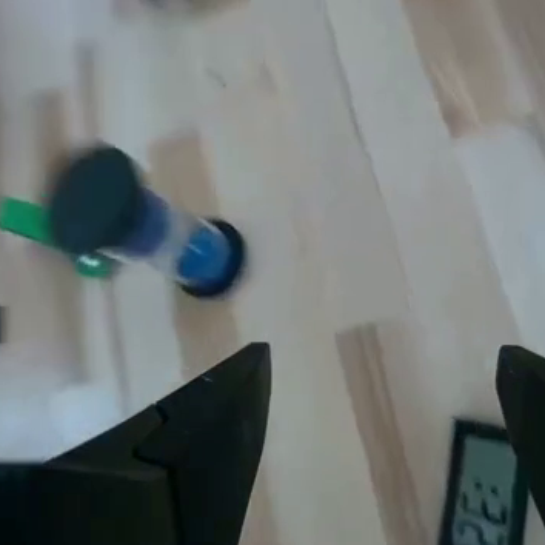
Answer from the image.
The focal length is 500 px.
I need the distance between the fingertips and the green clip at [26, 220].
A) 26.5cm B) 18.1cm C) 39.0cm D) 57.3cm
Answer: A
In the direction the fingers point, how far is the dark-capped hourglass at [137, 245] ahead of the jaws?
A) 17.6cm B) 6.2cm C) 29.7cm D) 10.4cm
Answer: D
For alignment with the dark-capped hourglass at [137, 245], would you move the gripper left or right?
A) left B) right
Answer: A
